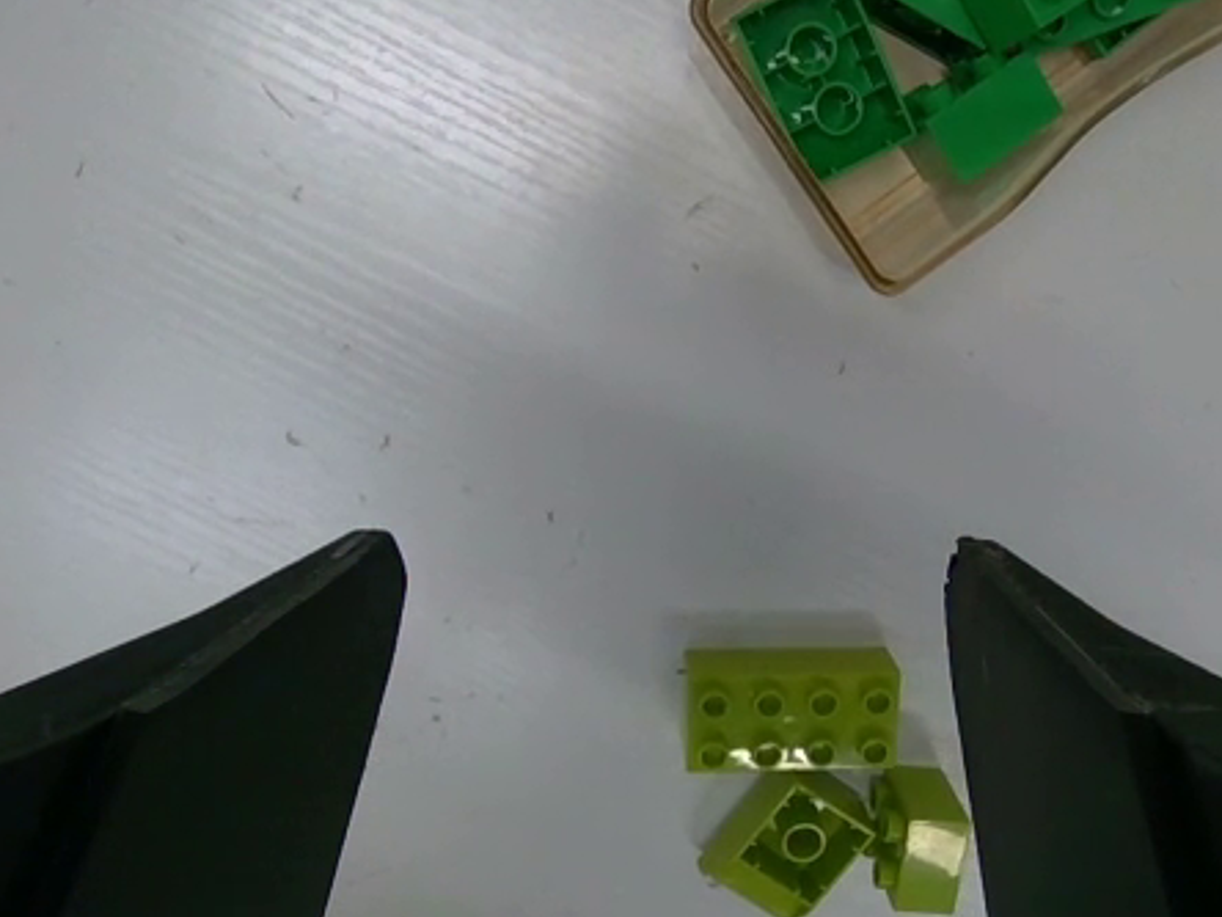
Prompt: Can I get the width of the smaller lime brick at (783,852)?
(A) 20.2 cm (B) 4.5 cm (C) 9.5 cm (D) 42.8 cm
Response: B

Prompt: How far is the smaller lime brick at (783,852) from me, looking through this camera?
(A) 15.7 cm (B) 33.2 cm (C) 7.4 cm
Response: B

